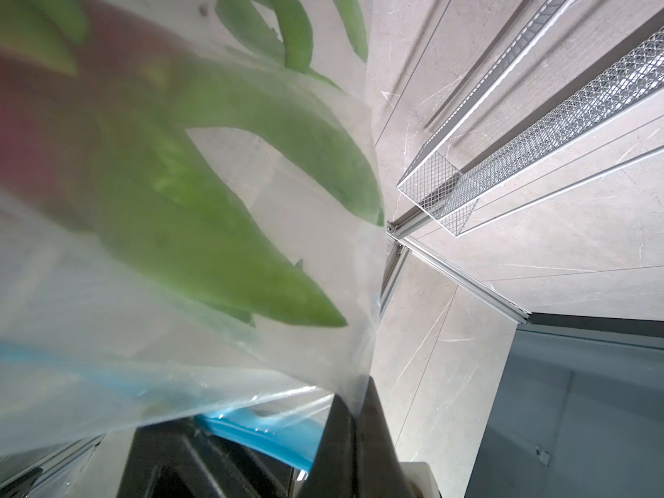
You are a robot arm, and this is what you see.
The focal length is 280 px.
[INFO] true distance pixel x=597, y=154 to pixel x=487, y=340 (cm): 71.7
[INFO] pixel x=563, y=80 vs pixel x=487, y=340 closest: pixel x=563, y=80
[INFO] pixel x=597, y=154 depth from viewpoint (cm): 33.2
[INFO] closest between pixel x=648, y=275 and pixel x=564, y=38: pixel x=564, y=38
